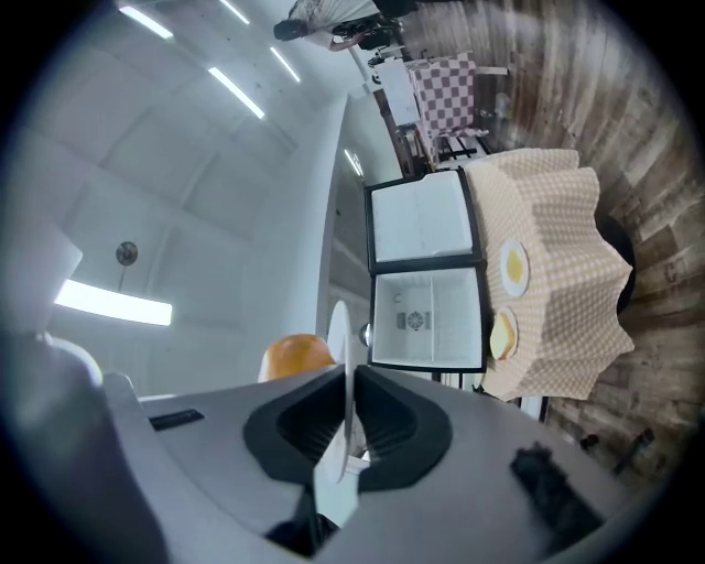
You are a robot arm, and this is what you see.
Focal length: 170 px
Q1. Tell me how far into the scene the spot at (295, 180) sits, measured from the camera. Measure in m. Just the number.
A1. 2.76

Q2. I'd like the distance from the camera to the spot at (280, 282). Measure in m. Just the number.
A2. 2.15

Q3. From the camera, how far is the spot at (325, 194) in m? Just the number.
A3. 2.23

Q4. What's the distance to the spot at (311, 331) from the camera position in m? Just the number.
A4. 1.71

